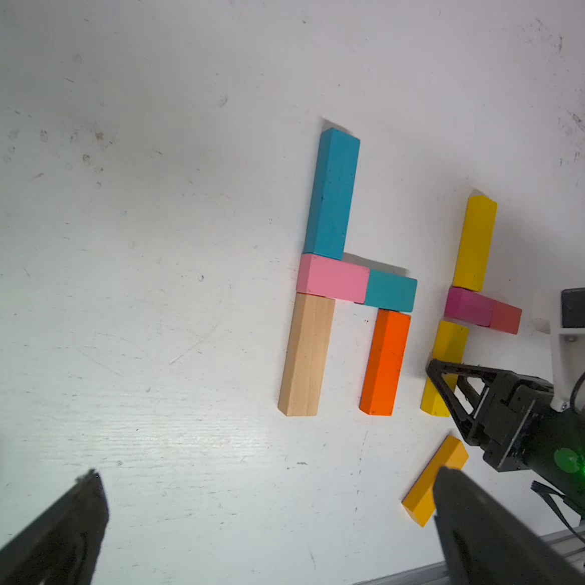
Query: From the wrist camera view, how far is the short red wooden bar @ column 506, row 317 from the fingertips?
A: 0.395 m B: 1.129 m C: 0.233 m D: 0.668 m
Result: A
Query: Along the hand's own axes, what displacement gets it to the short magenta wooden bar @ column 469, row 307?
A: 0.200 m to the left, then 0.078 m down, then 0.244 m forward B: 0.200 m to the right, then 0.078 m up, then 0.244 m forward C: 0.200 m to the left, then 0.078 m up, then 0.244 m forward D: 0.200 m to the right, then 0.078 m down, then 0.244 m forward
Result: D
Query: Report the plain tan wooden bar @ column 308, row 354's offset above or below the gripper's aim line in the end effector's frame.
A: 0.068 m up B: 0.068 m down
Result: B
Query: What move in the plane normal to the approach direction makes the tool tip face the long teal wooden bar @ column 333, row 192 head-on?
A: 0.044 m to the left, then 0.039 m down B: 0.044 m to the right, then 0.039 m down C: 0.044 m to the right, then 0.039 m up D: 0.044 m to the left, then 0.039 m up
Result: C
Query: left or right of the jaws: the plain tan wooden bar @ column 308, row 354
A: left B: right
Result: B
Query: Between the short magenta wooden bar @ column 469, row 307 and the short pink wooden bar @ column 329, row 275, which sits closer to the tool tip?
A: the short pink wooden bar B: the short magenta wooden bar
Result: A
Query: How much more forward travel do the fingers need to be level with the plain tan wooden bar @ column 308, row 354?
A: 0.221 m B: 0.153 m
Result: B
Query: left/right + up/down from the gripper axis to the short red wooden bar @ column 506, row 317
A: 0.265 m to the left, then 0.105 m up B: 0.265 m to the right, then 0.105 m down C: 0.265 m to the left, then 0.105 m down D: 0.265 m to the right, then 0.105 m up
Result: B
